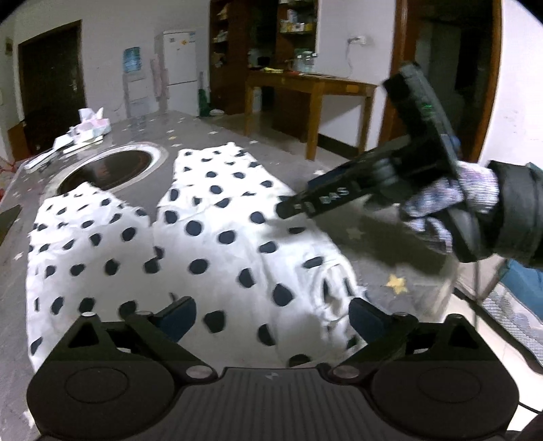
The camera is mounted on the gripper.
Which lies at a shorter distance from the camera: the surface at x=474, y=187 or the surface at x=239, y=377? surface at x=239, y=377
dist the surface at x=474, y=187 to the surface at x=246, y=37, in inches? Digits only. 160.4
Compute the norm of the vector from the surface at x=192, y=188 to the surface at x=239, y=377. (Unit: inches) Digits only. 12.9
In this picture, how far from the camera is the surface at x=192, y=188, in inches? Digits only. 13.7
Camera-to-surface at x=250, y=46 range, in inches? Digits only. 127.3
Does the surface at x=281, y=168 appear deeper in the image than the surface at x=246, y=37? no
